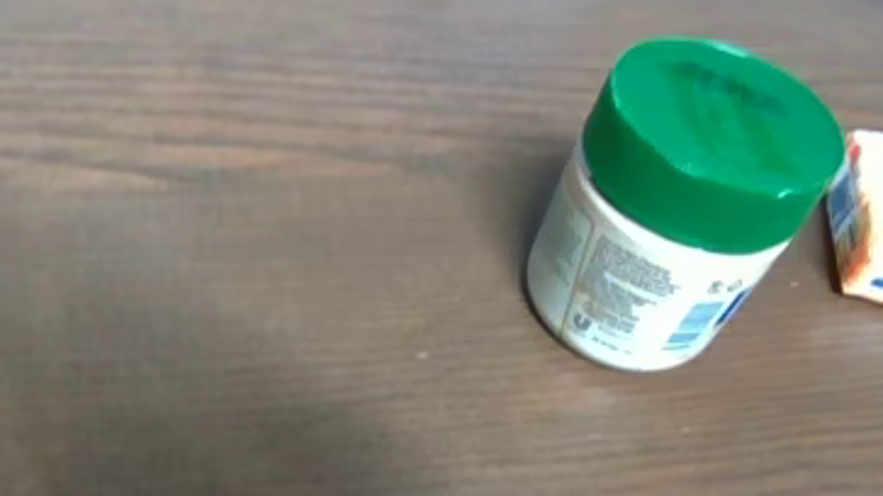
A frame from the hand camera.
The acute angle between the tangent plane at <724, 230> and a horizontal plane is 87°.
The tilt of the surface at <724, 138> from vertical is 89°.
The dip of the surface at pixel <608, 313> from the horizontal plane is 90°.
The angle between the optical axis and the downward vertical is 44°.
